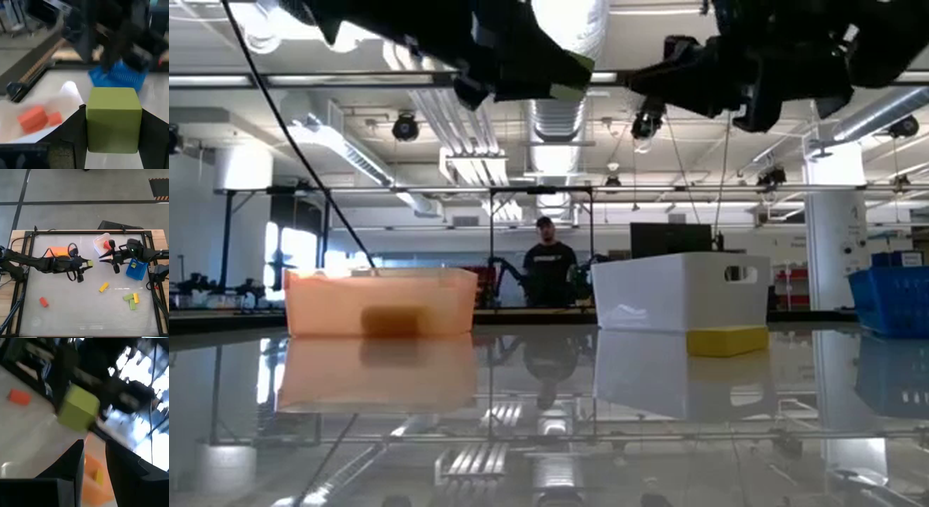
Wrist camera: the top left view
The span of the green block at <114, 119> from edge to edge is 3.0 cm.
